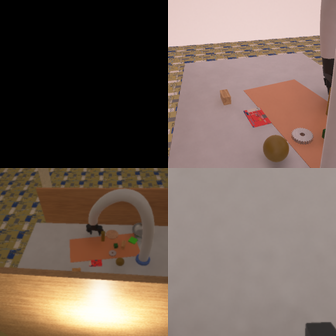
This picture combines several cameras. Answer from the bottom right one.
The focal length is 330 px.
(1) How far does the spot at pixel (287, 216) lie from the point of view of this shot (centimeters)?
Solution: about 13.4 centimeters
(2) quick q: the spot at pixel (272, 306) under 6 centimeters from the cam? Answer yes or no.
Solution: no
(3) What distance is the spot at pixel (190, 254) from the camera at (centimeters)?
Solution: about 13.0 centimeters
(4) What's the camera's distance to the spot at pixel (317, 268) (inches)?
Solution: about 5.5 inches
